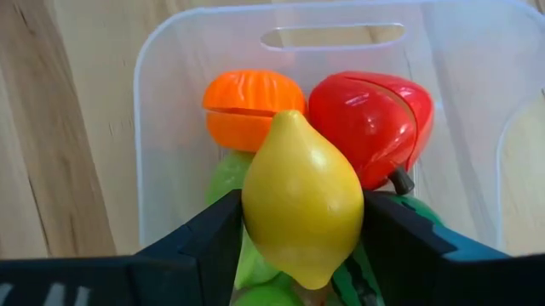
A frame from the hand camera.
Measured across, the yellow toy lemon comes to 4.2 centimeters.
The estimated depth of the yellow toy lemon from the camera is 8.3 centimeters.
